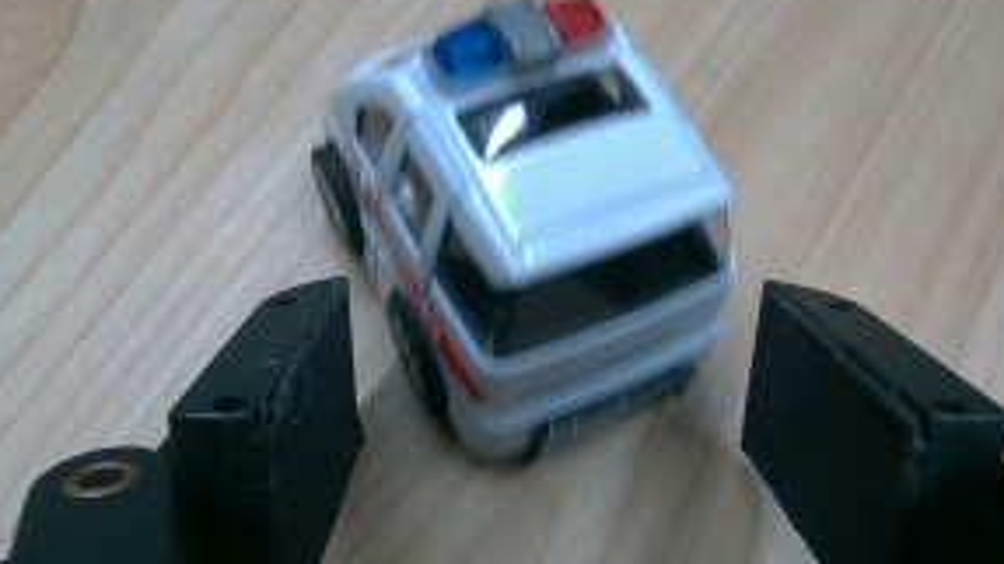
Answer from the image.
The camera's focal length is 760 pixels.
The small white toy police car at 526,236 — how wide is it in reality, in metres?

0.047 m

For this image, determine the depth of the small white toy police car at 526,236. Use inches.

3.3 in

